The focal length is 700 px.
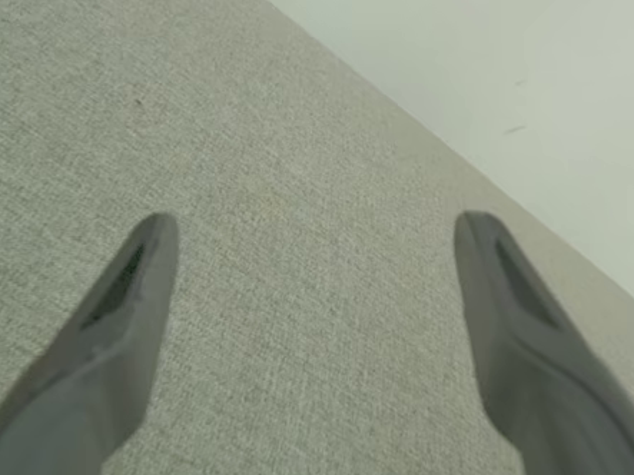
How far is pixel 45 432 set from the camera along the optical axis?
7.3cm

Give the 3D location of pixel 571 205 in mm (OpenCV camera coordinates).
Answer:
(236, -31, 657)

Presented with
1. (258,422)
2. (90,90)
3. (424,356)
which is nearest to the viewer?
(258,422)

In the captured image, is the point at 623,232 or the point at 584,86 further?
the point at 623,232

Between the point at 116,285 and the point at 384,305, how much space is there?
17.2 centimetres

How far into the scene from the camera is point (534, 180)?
64.2 centimetres

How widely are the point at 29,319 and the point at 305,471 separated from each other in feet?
0.273

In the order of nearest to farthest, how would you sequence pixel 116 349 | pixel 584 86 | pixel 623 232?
pixel 116 349 → pixel 584 86 → pixel 623 232

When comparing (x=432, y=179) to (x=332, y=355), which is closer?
(x=332, y=355)

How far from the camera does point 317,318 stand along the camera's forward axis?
0.757 ft

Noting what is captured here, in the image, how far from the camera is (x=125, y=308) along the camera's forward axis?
0.090m

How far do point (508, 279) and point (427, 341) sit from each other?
178mm

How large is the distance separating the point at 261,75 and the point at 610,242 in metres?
0.490

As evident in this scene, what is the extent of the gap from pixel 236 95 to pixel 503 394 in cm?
21.7

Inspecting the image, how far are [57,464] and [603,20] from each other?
1.895 ft

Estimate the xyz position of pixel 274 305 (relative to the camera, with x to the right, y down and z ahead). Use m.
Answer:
(-0.014, 0.021, 0.220)

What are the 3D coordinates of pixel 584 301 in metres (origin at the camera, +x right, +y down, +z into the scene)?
(0.161, 0.038, 0.433)

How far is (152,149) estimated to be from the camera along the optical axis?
224 mm

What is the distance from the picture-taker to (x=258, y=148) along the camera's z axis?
265mm

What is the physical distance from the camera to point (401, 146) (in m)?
0.369

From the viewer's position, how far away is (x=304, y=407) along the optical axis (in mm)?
207

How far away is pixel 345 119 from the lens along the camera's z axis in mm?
337

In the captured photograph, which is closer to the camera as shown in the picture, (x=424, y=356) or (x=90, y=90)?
(x=90, y=90)
